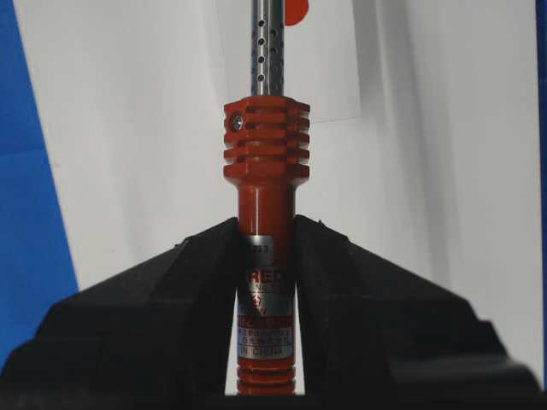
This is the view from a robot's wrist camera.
Of the point at (132, 121) and the point at (292, 144), the one in front from the camera's view is the point at (292, 144).
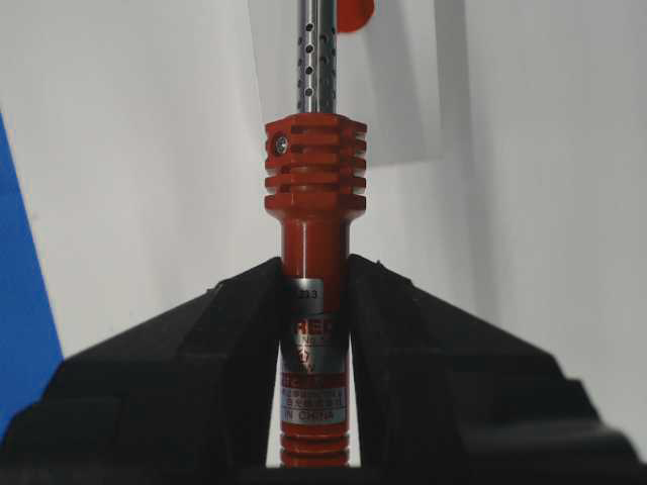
Of the point at (303, 286) and the point at (566, 130), the one in front from the camera's view is the point at (303, 286).
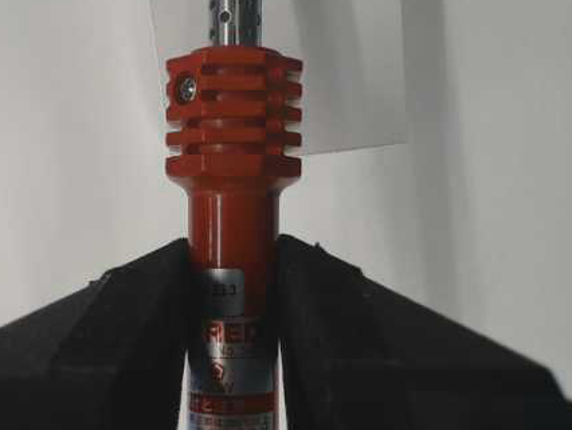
Of the point at (390, 46) and the soldering iron at (232, 165), the one in front from the camera's view is the soldering iron at (232, 165).
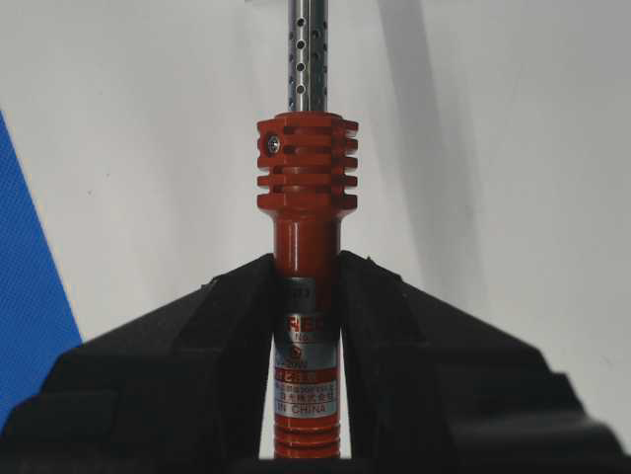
Of the point at (162, 101) and the soldering iron at (307, 178), the one in front from the camera's view is the soldering iron at (307, 178).
